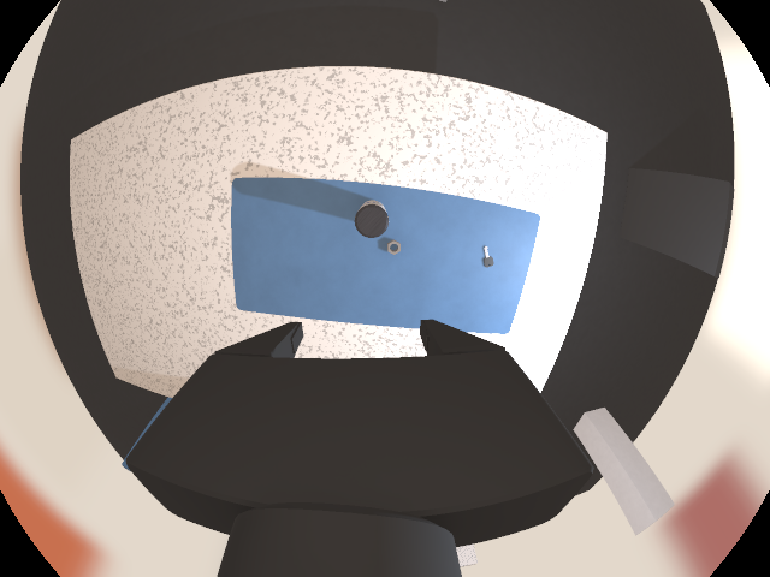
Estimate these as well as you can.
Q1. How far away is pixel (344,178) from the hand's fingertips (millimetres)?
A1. around 425 mm

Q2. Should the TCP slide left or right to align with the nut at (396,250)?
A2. right

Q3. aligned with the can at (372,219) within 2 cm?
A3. no

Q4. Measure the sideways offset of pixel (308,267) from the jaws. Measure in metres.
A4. left by 0.14 m

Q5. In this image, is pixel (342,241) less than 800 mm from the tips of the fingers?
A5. yes

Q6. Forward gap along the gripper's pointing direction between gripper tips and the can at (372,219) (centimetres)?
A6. around 27 cm

